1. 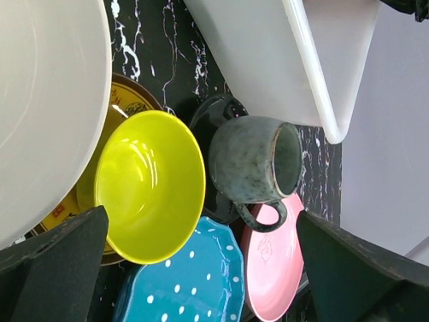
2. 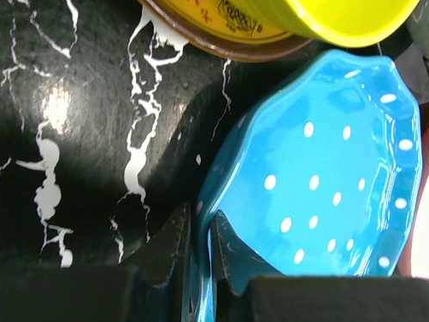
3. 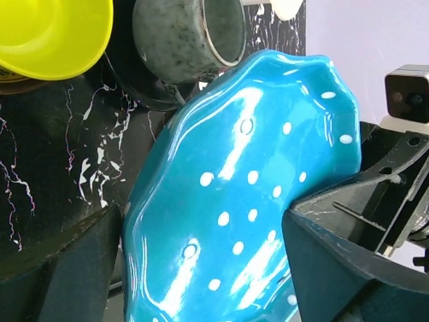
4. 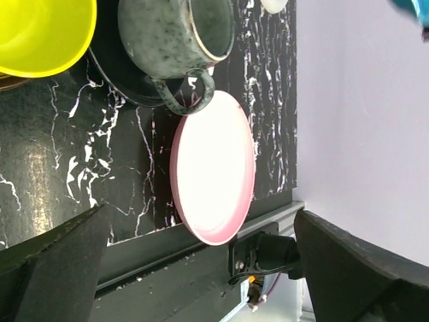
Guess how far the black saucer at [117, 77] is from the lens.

296 mm.

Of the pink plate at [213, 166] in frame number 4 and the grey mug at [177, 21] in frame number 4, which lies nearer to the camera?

The grey mug.

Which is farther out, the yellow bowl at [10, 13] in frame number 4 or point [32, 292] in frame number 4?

The yellow bowl at [10, 13] in frame number 4.

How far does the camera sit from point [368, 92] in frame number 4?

763 mm.

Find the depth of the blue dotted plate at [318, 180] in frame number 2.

192 mm.

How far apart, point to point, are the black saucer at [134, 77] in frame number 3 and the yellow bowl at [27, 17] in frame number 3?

98 mm.

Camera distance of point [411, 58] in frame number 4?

721 mm.

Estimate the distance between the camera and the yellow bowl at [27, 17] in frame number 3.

224 mm.

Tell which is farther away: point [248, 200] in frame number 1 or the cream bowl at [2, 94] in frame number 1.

Point [248, 200] in frame number 1.

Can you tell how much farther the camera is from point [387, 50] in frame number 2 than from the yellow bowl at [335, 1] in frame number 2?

66 mm.

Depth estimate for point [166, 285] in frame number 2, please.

71 mm.

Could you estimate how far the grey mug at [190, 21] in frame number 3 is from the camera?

265 mm.

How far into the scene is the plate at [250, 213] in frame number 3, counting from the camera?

200 mm.

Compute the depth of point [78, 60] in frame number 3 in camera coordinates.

216 mm.

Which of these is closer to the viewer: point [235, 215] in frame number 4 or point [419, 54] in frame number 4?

Point [235, 215] in frame number 4.

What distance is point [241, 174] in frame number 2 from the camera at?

154 mm.

